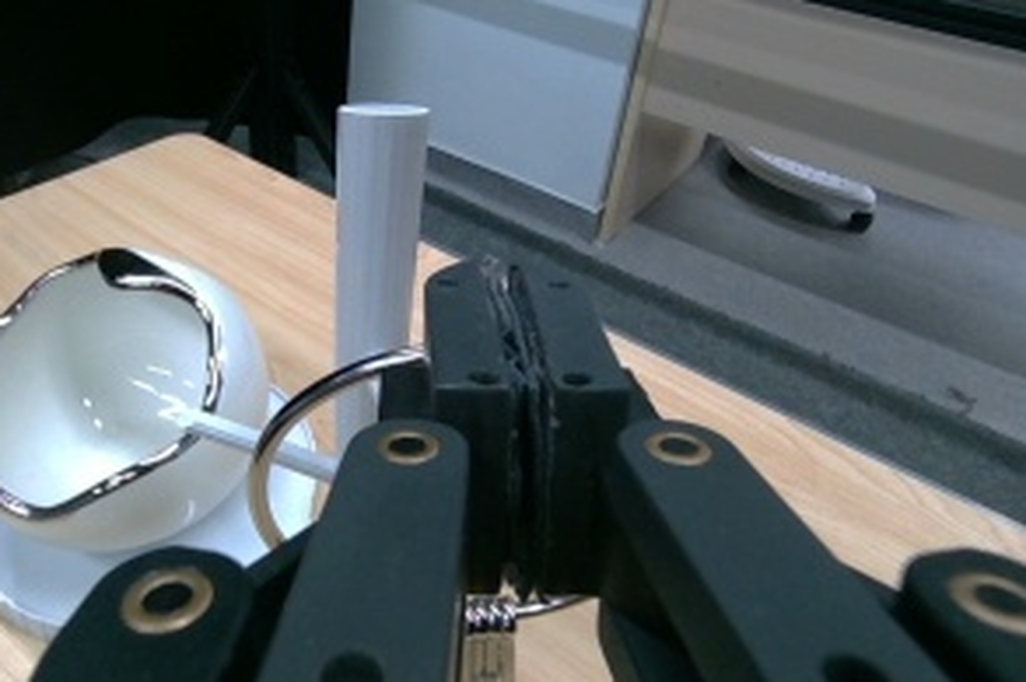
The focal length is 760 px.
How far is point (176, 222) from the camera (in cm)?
59.9
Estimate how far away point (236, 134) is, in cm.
189.7
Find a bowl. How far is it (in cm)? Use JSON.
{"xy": [117, 358], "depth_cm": 38.6}
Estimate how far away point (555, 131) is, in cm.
166.6
